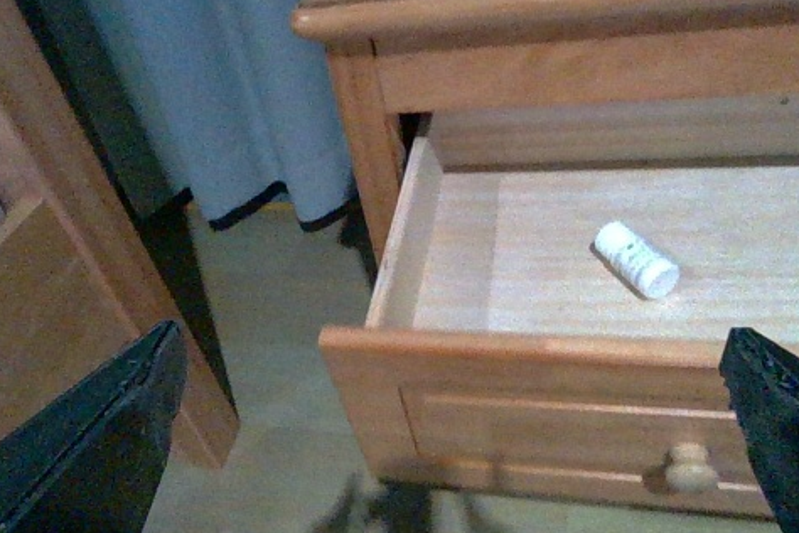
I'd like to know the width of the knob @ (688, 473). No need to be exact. Approximately 20 mm.
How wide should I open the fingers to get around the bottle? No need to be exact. I'd put it at 28 mm.
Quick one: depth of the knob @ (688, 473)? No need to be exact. I'd say 326 mm.
